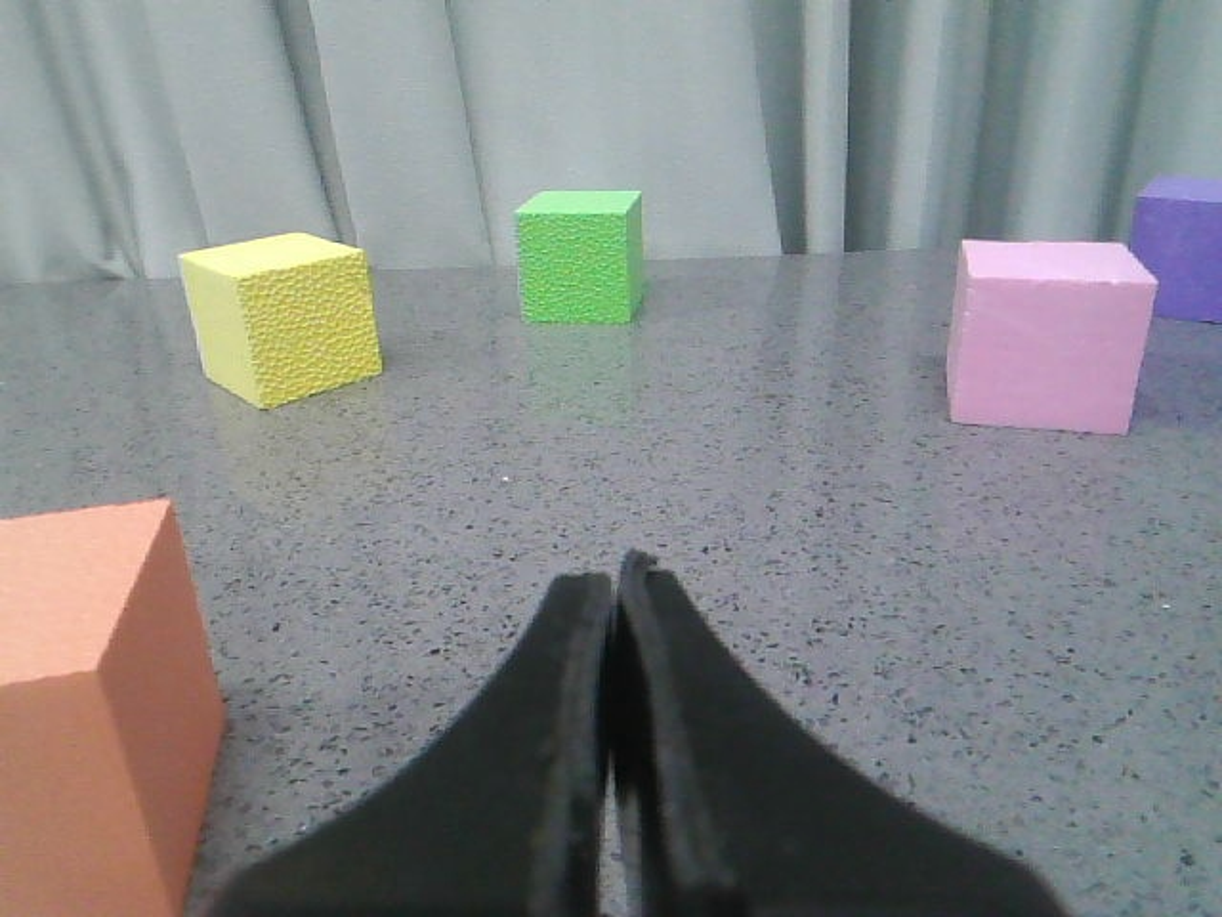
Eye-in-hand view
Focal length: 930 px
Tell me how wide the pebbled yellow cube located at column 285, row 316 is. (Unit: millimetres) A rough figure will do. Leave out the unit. 83
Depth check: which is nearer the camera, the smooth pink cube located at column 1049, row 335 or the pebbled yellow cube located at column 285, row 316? smooth pink cube
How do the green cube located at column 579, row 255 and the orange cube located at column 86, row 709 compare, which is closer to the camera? orange cube
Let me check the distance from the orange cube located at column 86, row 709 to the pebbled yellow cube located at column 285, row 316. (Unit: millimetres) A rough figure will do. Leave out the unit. 272
